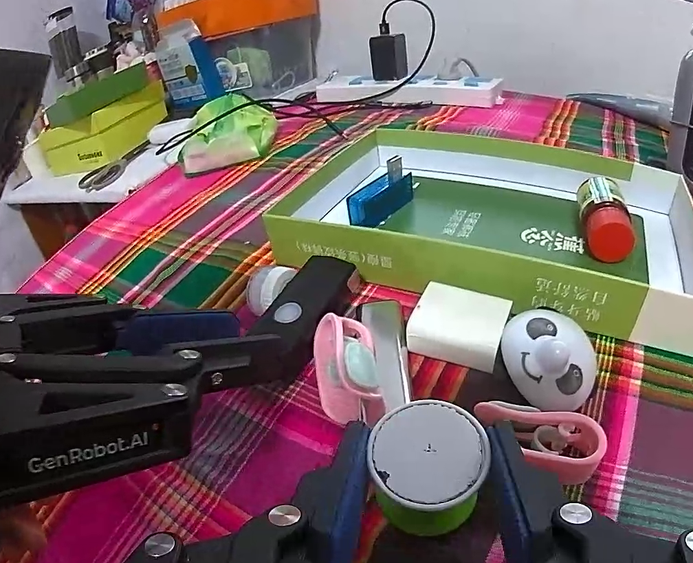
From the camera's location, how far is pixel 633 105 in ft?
1.338

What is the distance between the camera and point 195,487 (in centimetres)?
14.9

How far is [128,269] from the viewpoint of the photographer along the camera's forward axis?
0.301m

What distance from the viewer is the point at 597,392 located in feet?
0.484

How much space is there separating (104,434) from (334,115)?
500 millimetres

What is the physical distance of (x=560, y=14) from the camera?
51.3 cm

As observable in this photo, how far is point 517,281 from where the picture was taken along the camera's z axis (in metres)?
0.177

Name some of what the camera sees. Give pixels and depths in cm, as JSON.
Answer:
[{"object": "grey lid", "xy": [429, 476], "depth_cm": 9.8}]

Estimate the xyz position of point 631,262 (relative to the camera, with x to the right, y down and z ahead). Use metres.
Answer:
(0.162, -0.015, 0.204)

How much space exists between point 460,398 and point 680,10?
69.1 centimetres

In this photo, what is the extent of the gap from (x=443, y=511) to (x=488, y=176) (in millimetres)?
263

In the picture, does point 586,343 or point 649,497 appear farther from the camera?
point 586,343

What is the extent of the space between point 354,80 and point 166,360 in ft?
1.797

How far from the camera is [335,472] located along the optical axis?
0.091 m

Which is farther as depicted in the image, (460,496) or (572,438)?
(572,438)

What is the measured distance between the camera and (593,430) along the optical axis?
0.391 ft

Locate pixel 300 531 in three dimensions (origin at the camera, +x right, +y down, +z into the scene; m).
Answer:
(-0.011, 0.048, 0.072)

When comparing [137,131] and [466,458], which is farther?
[137,131]
